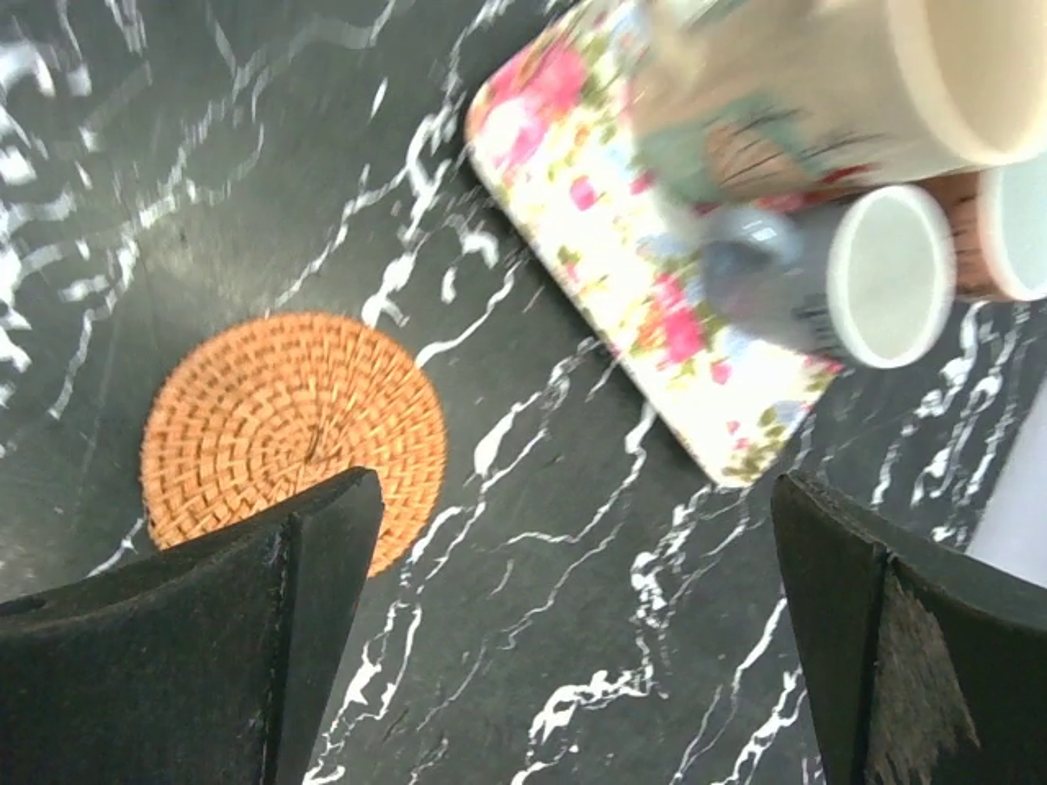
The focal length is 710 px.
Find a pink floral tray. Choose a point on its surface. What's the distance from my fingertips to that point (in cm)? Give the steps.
Where the fingertips would meet: at (570, 483), depth ≈ 14.9 cm
Pink floral tray: at (730, 388), depth ≈ 34.8 cm
Forward = object depth − fingertip depth = 34.8 − 14.9 = 19.9 cm
Right of the fingertips ≈ 6.8 cm
Down from the fingertips ≈ -2.3 cm
Distance = √(forward² + right² + down²) = √(19.9² + 6.8² + (-2.3)²) = 21.2 cm
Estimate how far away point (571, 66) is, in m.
0.284
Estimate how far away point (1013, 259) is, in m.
0.316
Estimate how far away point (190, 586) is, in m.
0.083
